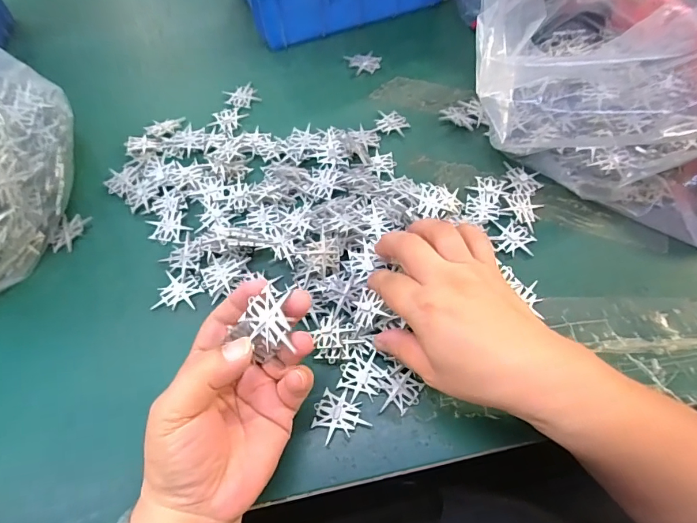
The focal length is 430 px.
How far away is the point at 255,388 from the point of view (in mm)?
256

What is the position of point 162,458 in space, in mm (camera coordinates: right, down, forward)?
(-90, 95, 208)

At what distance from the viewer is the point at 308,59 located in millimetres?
477

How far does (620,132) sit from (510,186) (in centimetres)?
9.6

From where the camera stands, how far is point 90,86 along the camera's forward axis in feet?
1.503

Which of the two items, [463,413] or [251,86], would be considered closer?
[463,413]

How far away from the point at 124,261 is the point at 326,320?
0.183 meters

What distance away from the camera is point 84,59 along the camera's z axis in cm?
48.9

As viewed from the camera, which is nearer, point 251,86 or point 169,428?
point 169,428

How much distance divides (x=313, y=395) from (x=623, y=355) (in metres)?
0.227

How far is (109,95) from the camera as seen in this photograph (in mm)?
450

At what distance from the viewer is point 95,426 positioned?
1.002 ft

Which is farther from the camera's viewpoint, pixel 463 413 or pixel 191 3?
pixel 191 3

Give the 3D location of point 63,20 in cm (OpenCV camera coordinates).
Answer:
(-36.0, -30.4, 54.4)

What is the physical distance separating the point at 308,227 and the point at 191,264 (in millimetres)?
99

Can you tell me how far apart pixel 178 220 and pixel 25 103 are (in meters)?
0.150

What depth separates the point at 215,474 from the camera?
0.218 meters

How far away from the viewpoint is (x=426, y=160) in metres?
0.403

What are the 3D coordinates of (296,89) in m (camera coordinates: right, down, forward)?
(-0.055, -0.182, 0.453)

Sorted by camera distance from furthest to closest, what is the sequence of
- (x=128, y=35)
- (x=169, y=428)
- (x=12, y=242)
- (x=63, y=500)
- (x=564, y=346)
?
(x=128, y=35) → (x=12, y=242) → (x=63, y=500) → (x=564, y=346) → (x=169, y=428)

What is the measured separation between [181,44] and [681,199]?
0.545m

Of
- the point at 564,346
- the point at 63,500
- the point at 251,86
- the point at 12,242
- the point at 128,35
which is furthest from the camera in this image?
the point at 128,35

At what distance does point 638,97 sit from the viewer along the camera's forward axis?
351 millimetres
